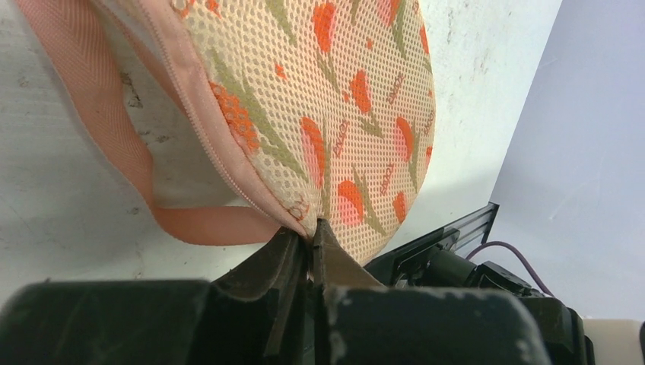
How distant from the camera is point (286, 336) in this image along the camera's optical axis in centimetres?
7.8

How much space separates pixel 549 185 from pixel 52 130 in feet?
2.33

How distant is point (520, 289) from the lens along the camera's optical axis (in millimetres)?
364

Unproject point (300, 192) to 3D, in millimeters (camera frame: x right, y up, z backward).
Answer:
(-7, -2, -121)

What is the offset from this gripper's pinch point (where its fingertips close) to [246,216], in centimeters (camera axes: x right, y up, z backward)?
(-3.7, 0.0, -3.8)

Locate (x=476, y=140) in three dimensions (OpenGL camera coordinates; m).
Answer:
(0.214, 0.064, -0.450)

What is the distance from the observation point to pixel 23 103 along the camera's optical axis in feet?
0.35

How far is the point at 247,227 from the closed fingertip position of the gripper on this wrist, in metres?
0.06

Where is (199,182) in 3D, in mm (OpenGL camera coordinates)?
(-61, 2, -166)

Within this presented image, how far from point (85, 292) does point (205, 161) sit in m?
0.14

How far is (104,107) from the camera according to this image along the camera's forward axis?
0.12m

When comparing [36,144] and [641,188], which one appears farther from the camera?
[641,188]

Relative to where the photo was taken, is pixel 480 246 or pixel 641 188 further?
pixel 480 246

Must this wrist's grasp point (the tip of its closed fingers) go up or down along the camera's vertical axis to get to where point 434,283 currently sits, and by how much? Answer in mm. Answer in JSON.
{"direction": "down", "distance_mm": 110}

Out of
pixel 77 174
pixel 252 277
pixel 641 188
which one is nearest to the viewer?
pixel 252 277

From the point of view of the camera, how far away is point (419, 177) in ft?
0.75

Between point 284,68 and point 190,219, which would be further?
point 190,219

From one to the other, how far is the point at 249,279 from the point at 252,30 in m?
0.09

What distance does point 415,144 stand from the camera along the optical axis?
221mm

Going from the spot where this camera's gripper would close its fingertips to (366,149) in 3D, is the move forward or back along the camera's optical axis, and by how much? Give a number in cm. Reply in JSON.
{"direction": "forward", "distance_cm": 3.0}

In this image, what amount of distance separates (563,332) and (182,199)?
0.18 m

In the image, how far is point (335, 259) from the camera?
93mm

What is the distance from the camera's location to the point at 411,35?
20.0cm

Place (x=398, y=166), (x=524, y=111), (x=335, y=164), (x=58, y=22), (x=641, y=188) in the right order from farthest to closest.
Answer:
(x=524, y=111)
(x=641, y=188)
(x=398, y=166)
(x=335, y=164)
(x=58, y=22)

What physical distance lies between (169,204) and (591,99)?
0.67 metres

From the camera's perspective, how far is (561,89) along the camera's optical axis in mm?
571

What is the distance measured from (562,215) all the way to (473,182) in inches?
9.13
